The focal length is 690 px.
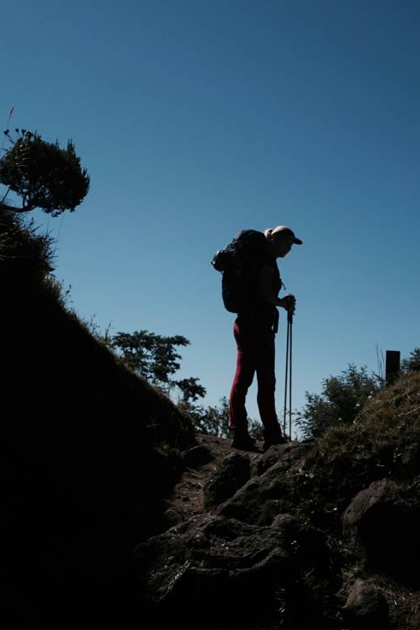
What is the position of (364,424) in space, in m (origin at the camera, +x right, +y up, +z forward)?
(1.62, -1.15, 7.17)

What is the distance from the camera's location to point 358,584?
220 inches

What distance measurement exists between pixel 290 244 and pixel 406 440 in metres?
3.59

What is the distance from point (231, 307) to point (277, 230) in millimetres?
1238

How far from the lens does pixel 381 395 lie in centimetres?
756

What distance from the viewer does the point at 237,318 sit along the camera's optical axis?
30.5 feet

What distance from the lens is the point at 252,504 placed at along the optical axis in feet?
22.6

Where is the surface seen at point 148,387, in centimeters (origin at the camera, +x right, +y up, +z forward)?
(-98, -118, 1119)

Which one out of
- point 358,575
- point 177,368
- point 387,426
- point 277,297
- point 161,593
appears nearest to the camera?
point 161,593

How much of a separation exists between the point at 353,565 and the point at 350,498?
2.52 feet

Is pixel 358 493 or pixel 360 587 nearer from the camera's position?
pixel 360 587

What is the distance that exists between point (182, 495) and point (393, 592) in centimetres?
340

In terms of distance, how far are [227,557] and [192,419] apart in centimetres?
794

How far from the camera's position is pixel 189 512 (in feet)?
25.1

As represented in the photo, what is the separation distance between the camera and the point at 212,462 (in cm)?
1021

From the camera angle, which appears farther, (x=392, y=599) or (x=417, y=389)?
(x=417, y=389)

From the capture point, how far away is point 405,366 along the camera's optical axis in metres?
10.4

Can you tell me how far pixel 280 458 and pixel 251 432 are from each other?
747 centimetres

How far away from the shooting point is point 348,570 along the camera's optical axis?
595cm

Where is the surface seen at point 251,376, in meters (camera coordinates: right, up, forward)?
(0.56, -0.83, 9.22)

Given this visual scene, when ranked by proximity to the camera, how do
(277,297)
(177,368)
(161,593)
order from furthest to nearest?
(177,368) > (277,297) > (161,593)

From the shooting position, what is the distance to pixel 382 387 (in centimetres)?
844

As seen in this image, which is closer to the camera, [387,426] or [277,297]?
[387,426]
